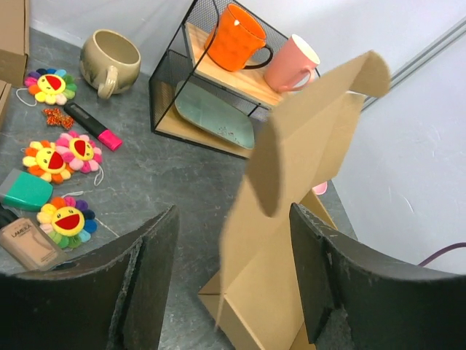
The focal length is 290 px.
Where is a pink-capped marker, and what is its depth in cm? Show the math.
Location: (84, 119)
Opposite edges: (65, 104), (119, 147)
Span in pixels = √((119 − 65)² + (147 − 104)²) = 69 px
True span ≈ 11.0 cm
Distance from the camera = focal length × true span ÷ span in pixels = 290 × 11.0 ÷ 69 = 46.2 cm
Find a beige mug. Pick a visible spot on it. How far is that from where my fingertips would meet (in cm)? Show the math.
Where the fingertips would meet: at (233, 211), depth ≈ 14.9 cm
Beige mug: at (103, 47), depth ≈ 51.9 cm
Forward = object depth − fingertip depth = 51.9 − 14.9 = 37.0 cm
Right of the fingertips ≈ -24.5 cm
Down from the fingertips ≈ -25.4 cm
Straight-line distance = √(forward² + right² + down²) = √(37.0² + (-24.5)² + (-25.4)²) = 51.1 cm
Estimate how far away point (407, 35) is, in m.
0.772
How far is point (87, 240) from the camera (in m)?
0.381
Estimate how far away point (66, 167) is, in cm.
41.5
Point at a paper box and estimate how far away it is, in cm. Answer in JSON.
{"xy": [253, 300], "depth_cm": 46.9}
